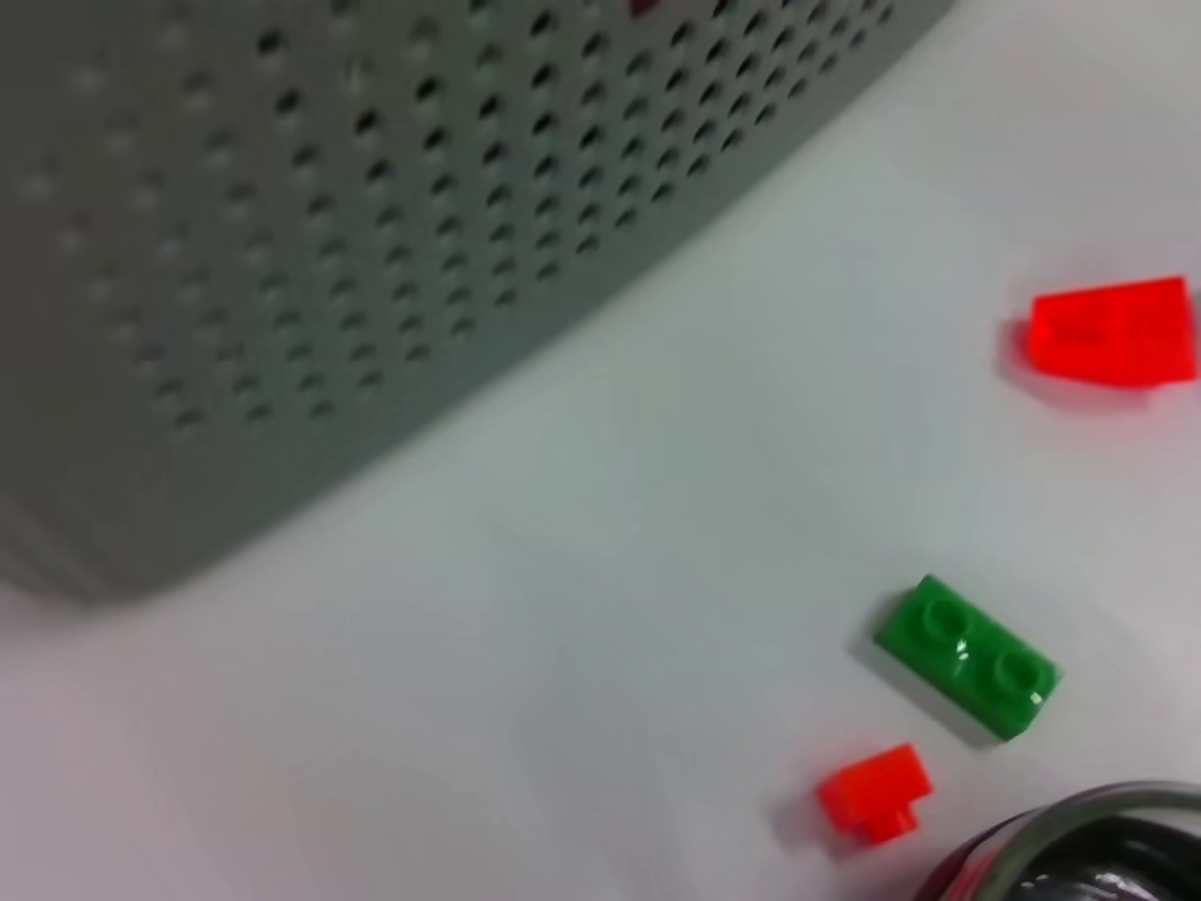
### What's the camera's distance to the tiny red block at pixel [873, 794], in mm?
216 millimeters

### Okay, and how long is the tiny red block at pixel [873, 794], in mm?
21 millimeters

